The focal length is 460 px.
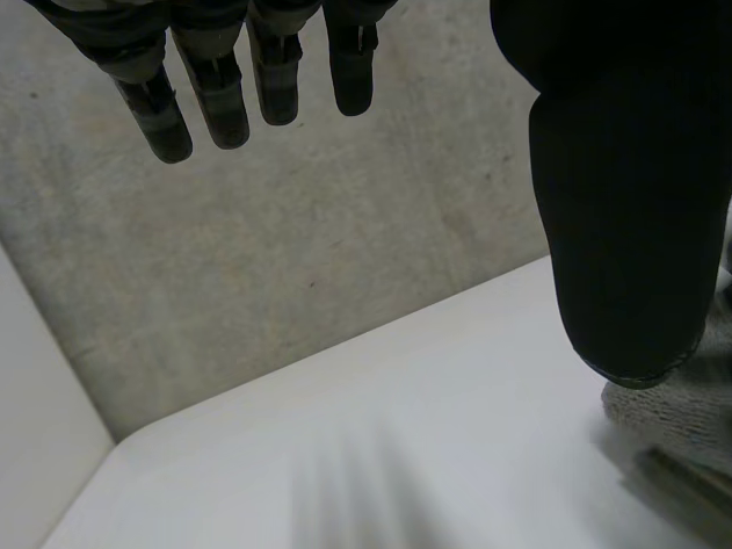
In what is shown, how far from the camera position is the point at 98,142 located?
606 mm

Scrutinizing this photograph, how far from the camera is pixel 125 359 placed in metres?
0.658

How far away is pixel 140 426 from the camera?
67.6 cm

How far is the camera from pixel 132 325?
2.138 feet

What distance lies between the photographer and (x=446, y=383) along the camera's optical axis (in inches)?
17.89

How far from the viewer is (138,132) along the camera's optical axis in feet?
2.007

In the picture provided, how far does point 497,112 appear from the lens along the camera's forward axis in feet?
2.233

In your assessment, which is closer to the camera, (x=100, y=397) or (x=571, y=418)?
(x=571, y=418)

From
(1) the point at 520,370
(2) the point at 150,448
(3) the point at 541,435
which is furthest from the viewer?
(2) the point at 150,448

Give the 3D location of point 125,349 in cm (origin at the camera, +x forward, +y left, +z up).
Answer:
(65.6, 34.8, -11.0)

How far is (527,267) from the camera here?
0.708 metres

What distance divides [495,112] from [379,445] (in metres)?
0.519

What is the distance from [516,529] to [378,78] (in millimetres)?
583

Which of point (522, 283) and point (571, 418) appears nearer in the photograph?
point (571, 418)

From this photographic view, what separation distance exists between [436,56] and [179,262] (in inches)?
18.60

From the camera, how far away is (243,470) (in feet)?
1.445

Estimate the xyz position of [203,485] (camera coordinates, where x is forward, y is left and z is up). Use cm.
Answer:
(44.1, 15.9, -20.7)

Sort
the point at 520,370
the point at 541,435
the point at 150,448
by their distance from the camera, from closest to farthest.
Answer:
the point at 541,435
the point at 520,370
the point at 150,448

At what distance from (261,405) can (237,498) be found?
0.623ft

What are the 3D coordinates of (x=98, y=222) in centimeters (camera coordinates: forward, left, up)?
(62.2, 36.8, 7.2)

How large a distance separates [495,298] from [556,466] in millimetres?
354

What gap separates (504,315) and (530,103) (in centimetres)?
34.2

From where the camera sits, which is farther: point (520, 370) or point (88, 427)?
point (88, 427)
